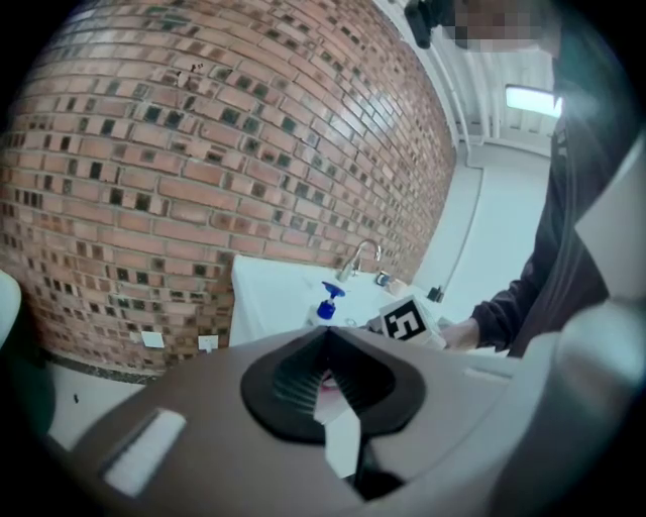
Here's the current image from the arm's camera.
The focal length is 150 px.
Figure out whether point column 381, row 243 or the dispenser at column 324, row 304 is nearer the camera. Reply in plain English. It looks like the dispenser at column 324, row 304 is nearer.
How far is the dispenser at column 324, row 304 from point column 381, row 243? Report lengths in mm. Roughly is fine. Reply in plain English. About 812 mm.
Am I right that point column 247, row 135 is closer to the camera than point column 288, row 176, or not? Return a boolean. true
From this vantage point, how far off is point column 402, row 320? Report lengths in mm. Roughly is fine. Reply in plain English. Close to 183 mm.
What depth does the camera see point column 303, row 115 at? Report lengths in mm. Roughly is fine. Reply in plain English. It's about 412 mm away.
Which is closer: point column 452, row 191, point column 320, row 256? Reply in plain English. Point column 320, row 256 is nearer the lens.
